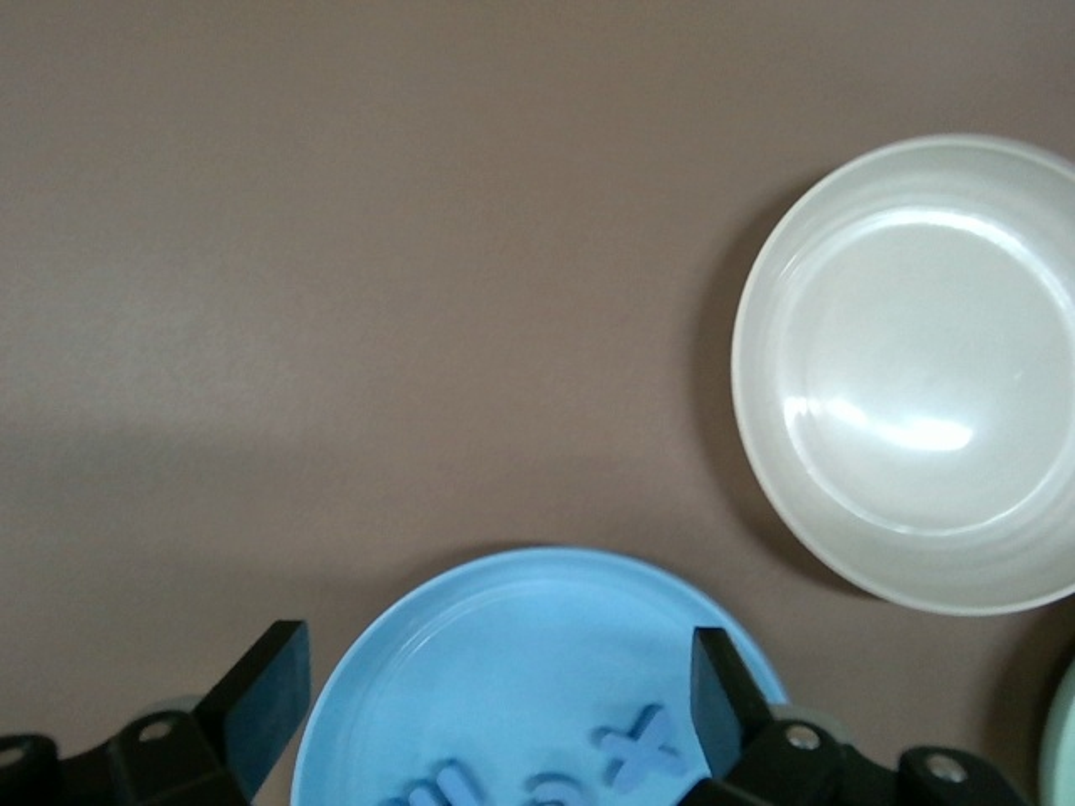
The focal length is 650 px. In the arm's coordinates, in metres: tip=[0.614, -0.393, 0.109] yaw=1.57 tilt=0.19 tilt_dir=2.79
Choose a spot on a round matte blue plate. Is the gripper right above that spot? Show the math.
Round matte blue plate: pixel (506, 632)
Going straight down, the gripper lands at: (502, 588)
Error right in the picture ≈ 0.001 m
Error up in the picture ≈ -0.020 m
Picture right, in the arm's axes = (cos(yaw), sin(yaw)) = (cos(1.57), sin(1.57)) = (0.001, 1.000)
Picture up, in the arm's axes = (-sin(yaw), cos(yaw)) = (-1.000, 0.001)
Move = error right × picture right + error up × picture up = 0.001 × (0.001, 1.000) + (-0.020) × (-1.000, 0.001) = (0.020, 0.001) m
Goal = tip + move = (0.614, -0.393) + (0.020, 0.001) = (0.634, -0.392) m
Length of the move = √(0.020² + 0.001²) = 0.02002 m
Lined up (within 0.02 m)? 0.02002 ≥ 0.02, so no
